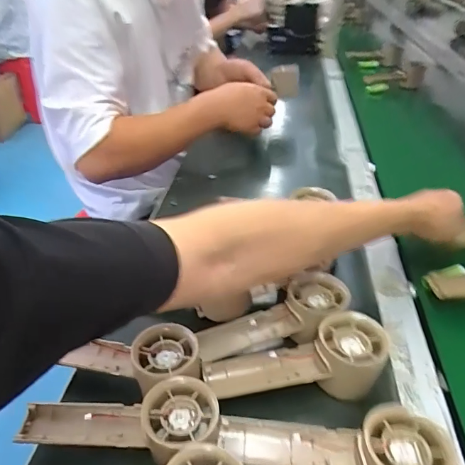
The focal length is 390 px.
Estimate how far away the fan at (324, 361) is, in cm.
35.7
